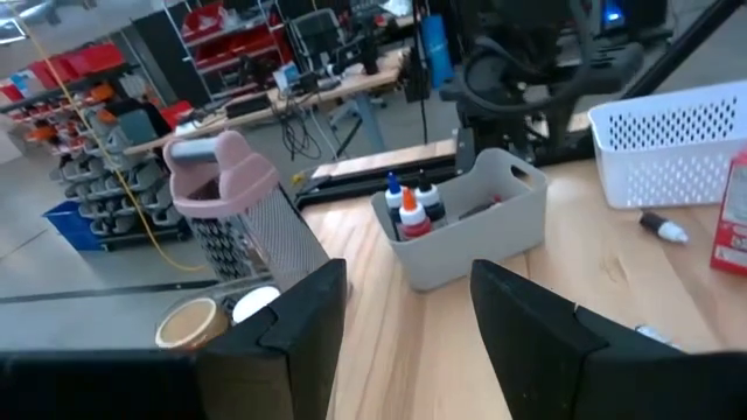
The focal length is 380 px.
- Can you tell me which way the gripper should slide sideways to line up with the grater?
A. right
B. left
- B
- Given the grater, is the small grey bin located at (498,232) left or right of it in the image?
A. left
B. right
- B
